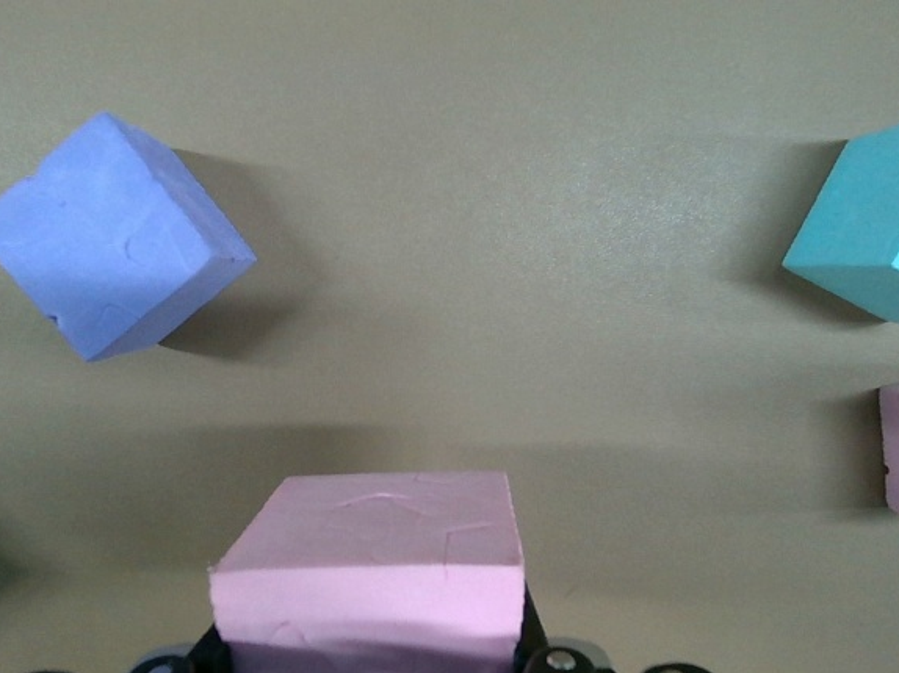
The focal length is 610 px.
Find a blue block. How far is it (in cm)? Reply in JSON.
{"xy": [857, 243], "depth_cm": 21.8}
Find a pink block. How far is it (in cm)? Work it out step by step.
Position in the image: (367, 595)
Edge pixels: (215, 611), (522, 611)
Size in pixels = 522 - 215 = 307 px
Real size ≈ 6.0 cm
Depth = focal length · real size / size in pixels = 610 · 6.0 / 307 = 11.9 cm
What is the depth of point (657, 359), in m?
0.268
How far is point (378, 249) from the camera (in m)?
0.258
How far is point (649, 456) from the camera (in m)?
0.276
